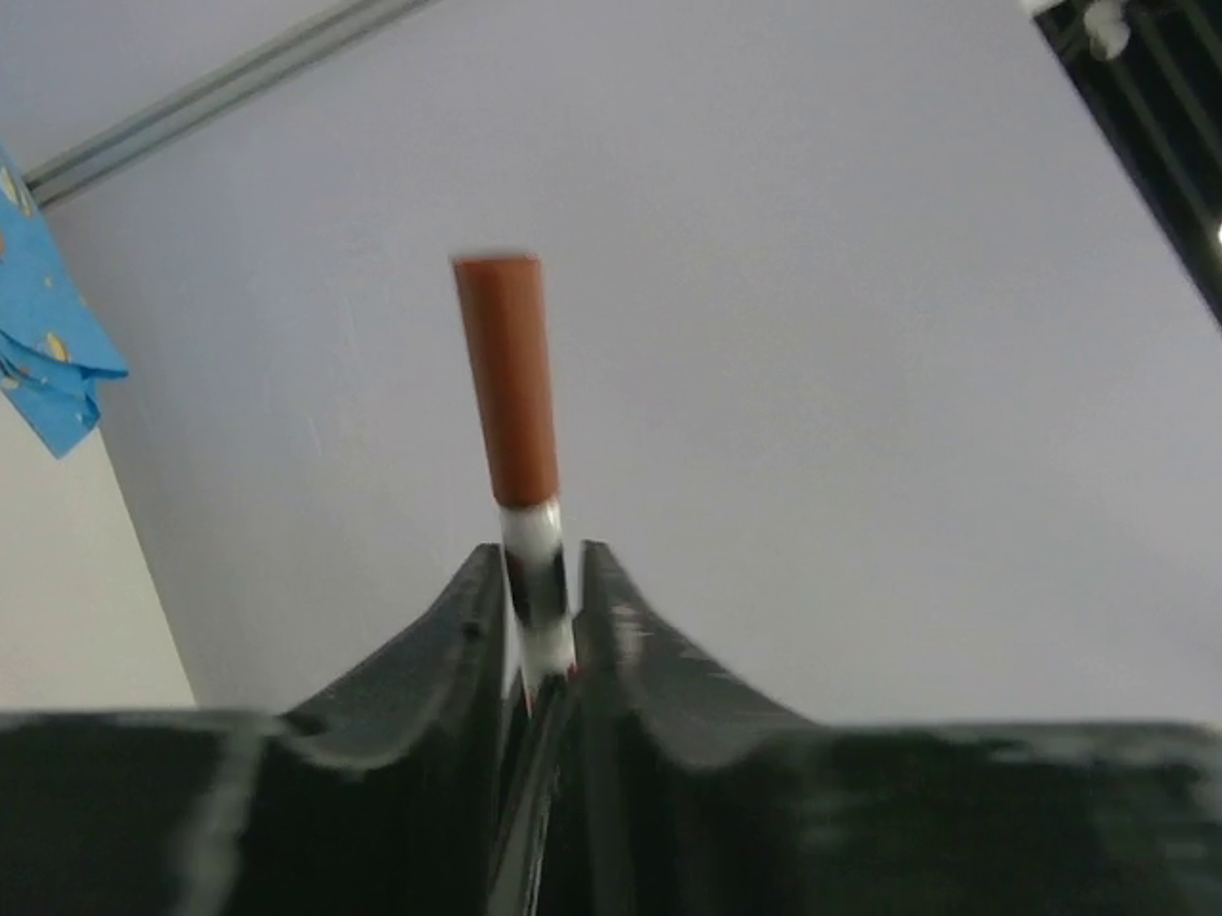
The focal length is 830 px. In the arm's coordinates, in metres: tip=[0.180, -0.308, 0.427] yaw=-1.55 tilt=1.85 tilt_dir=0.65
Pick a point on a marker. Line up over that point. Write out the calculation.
Marker: at (496, 278)
Going straight down, the gripper lands: left of the image
Error right in the image ≈ -0.047 m, ignoring height (the point only appears right of the landing spot because of the viewpoint)
Error up in the image ≈ -0.030 m
Image right, in the arm's axes = (cos(yaw), sin(yaw)) = (cos(-1.55), sin(-1.55)) = (0.021, -1.000)
Image up, in the arm's axes = (-sin(yaw), cos(yaw)) = (1.000, 0.021)
Move = error right · image right + error up · image up = -0.047 · (0.021, -1.000) + (-0.030) · (1.000, 0.021) = (-0.031, 0.046) m
Target = tip + move = (0.180, -0.308) + (-0.031, 0.046) = (0.149, -0.262) m
Distance to move = √((-0.031)² + 0.046²) = 0.055 m
Lined up before the move (within 0.02 m)? 0.055 ≥ 0.02, so no
